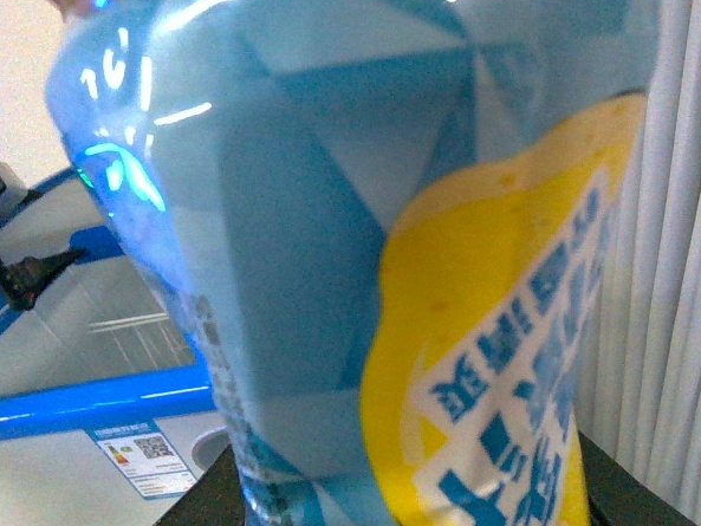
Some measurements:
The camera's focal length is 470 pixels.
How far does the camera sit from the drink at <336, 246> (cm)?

5.3 cm

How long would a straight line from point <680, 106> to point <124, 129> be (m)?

0.450 m

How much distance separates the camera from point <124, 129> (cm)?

5.2 cm

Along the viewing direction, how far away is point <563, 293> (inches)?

2.4 in

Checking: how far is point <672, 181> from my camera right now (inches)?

16.0 in

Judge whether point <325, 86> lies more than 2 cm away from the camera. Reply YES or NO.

YES

